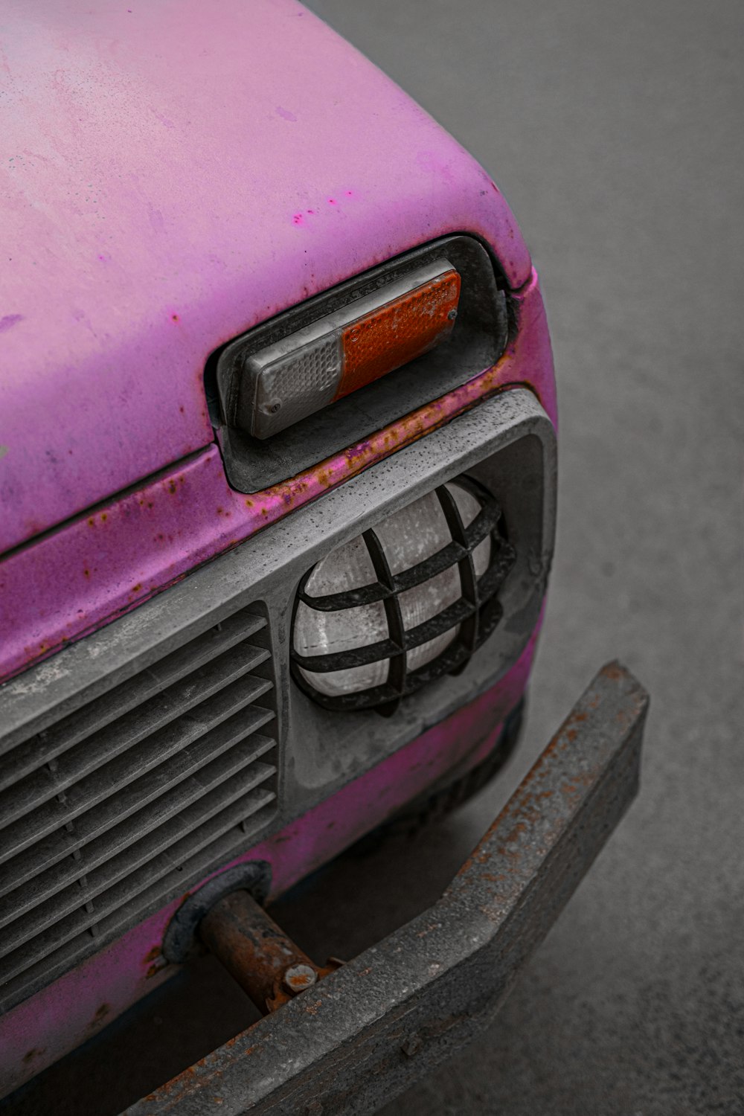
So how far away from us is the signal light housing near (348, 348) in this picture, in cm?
Estimated at 102.8 cm.

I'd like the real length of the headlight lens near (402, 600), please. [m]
Estimated 0.171 m.

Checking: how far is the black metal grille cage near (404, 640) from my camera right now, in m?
Its depth is about 1.124 m.

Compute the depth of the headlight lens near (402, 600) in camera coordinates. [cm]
Its depth is about 112.7 cm.

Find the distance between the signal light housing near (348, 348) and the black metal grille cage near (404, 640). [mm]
Around 204 mm.

